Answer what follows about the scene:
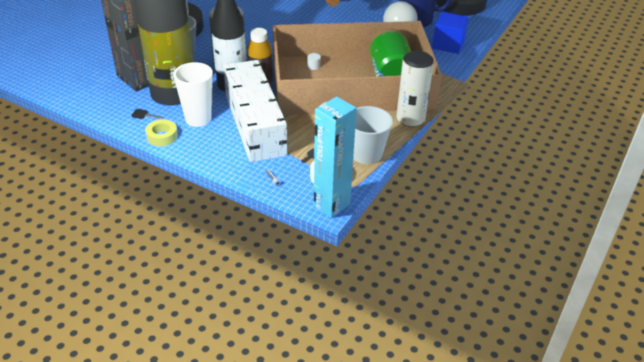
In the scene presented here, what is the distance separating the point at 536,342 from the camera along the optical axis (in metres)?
1.792

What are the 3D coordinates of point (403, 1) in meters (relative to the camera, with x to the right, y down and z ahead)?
(0.178, -0.392, 1.529)

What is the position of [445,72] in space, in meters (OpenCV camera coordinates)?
(0.251, -0.221, 1.424)

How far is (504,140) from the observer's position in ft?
7.900

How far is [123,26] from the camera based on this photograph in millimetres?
1253

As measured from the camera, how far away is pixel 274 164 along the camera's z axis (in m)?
1.199

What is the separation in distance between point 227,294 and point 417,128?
0.844 m

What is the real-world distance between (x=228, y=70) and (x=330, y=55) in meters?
0.259

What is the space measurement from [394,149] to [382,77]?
0.450 feet

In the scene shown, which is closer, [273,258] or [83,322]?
[83,322]

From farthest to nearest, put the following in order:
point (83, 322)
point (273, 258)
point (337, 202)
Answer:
point (273, 258) > point (83, 322) > point (337, 202)

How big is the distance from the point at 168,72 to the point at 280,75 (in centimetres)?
23.3

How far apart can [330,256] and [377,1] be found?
0.737m

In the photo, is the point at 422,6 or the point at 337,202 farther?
the point at 422,6

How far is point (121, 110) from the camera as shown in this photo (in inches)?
51.35

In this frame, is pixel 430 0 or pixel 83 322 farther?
pixel 83 322

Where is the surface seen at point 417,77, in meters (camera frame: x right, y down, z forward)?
(0.165, -0.179, 1.206)

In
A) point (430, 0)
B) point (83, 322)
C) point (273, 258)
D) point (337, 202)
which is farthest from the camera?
point (273, 258)

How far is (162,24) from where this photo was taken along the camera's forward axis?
1204 millimetres

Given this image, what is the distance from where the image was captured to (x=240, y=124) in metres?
1.230

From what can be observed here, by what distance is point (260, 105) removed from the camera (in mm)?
1206

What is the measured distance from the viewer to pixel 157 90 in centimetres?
130.1

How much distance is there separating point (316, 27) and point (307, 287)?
0.783 meters
